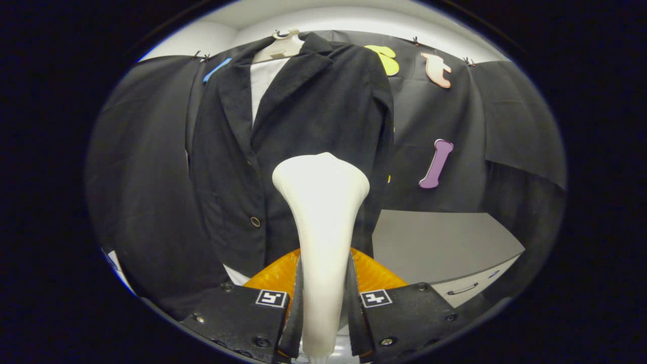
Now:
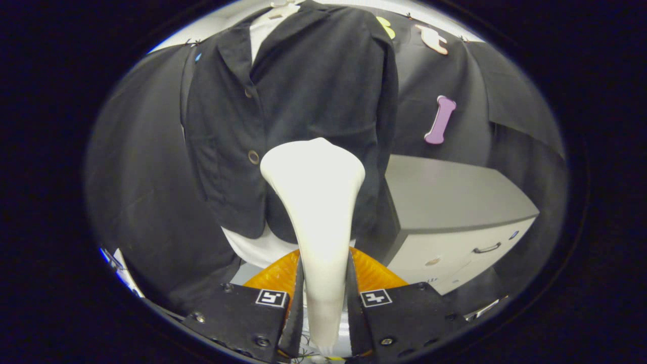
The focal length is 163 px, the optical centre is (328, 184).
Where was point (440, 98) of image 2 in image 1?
[437, 141]
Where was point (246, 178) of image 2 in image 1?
[248, 235]
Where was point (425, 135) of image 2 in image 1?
[420, 181]
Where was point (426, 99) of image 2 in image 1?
[423, 144]
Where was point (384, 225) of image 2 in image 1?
hidden
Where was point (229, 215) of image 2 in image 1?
[231, 258]
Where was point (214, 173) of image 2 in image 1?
[218, 223]
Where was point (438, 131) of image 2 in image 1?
[434, 175]
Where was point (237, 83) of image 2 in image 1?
[239, 148]
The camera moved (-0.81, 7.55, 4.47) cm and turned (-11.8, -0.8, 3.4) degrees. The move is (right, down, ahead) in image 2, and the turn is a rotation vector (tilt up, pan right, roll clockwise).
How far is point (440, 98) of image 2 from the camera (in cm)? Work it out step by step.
Match in image 1: (437, 141)
Lens distortion: too large to triangulate
Depth ≈ 52.5 cm
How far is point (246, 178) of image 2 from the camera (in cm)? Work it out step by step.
Match in image 1: (248, 235)
Lens distortion: too large to triangulate
Depth ≈ 25.2 cm
